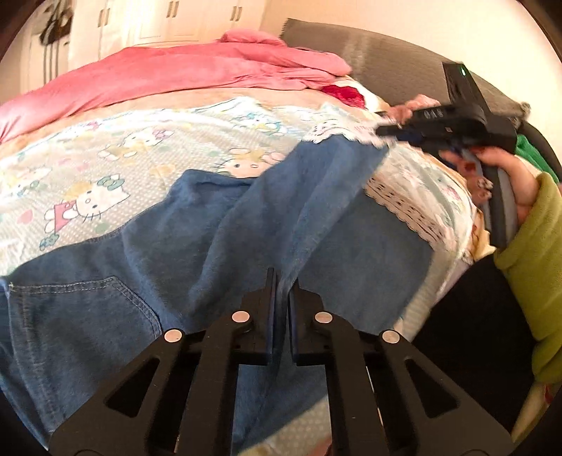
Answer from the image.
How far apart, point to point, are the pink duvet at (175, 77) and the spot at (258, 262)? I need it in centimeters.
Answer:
69.8cm.
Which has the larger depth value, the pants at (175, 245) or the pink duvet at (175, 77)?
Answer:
The pink duvet.
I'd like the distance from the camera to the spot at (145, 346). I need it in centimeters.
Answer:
9.8cm.
